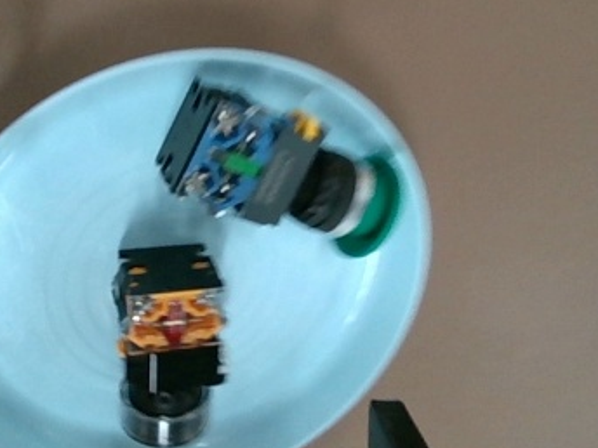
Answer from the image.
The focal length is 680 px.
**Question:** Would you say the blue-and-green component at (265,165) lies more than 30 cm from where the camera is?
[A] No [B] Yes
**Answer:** A

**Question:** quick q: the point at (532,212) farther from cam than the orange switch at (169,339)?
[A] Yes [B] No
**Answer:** A

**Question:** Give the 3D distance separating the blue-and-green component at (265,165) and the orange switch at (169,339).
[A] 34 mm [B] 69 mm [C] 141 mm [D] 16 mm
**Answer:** B

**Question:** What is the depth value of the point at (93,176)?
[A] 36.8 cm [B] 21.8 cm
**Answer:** B

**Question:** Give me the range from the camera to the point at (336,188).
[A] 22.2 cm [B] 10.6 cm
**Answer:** A

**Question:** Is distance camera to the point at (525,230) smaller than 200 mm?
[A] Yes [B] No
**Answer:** B

